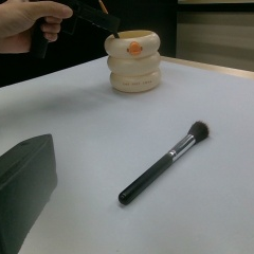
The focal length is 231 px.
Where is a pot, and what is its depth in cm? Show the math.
Position in the image: (134, 58)
Edge pixels: (107, 61), (160, 61)
Apparent size = 160 − 107 = 53 px
Physical size ≈ 9.7 cm
Distance = focal length × physical size / apparent size = 231 × 9.7 / 53 = 42.3 cm
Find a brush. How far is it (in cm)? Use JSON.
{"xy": [162, 163], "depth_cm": 24.3}
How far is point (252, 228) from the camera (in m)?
0.18
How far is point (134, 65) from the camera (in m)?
0.40
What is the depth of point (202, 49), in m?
1.68
